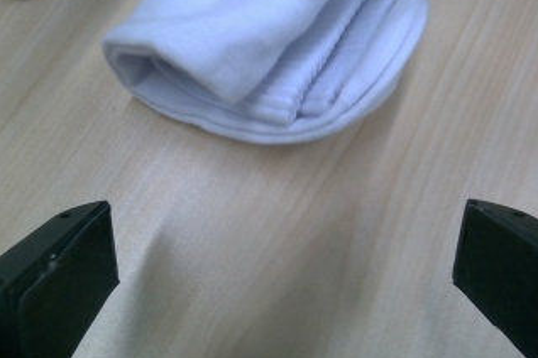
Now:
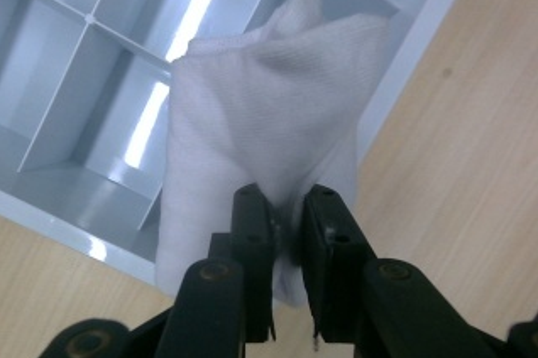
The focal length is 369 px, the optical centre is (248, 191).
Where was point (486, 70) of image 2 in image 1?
out of view
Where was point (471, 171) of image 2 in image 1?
out of view
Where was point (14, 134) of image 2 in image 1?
out of view
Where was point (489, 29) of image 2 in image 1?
out of view
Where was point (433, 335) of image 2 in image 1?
on the gripper
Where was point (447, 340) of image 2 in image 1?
on the gripper
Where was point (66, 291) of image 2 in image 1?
out of view
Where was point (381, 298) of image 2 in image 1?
on the gripper
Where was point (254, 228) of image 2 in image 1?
on the gripper
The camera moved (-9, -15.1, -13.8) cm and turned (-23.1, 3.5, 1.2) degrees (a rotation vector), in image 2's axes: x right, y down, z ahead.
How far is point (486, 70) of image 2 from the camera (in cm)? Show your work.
In image 1: out of view, so can't triangulate
Estimated depth ≈ 22.9 cm
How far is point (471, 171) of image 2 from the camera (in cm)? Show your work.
In image 1: out of view, so can't triangulate
Estimated depth ≈ 23.9 cm
